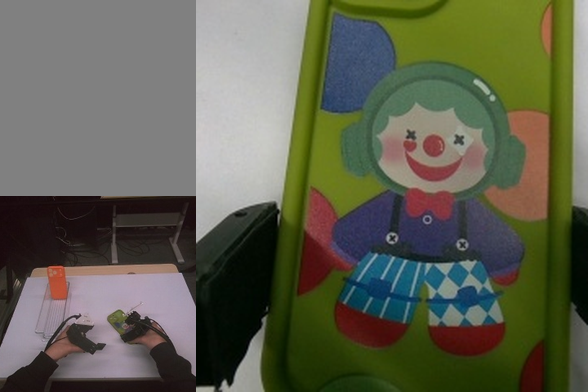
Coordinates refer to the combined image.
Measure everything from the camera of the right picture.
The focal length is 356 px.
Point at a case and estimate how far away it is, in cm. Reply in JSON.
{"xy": [430, 203], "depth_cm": 8.1}
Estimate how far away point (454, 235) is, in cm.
8.0
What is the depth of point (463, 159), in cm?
8.2
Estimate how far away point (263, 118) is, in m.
0.108
